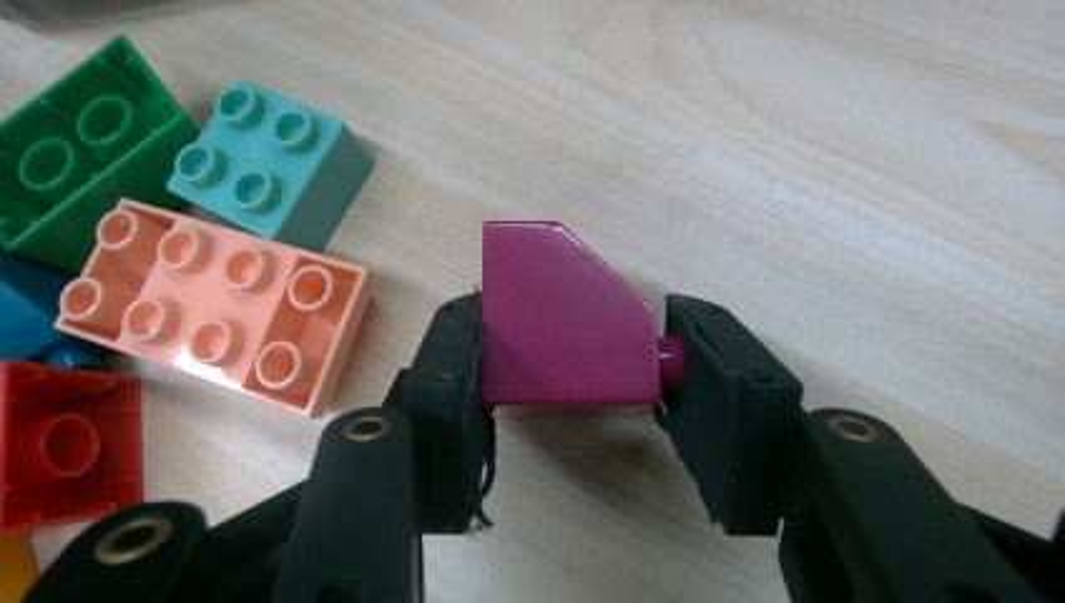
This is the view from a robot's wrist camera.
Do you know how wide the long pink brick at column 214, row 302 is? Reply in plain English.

To fit around the long pink brick at column 214, row 302, the fingers should spread 31 millimeters.

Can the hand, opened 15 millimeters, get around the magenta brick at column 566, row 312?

Nope

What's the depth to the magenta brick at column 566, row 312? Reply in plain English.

The magenta brick at column 566, row 312 lies at roughly 90 millimeters from the camera.

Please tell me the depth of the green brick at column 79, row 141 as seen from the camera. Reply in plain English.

Looking through the camera, the green brick at column 79, row 141 is about 134 millimeters away.

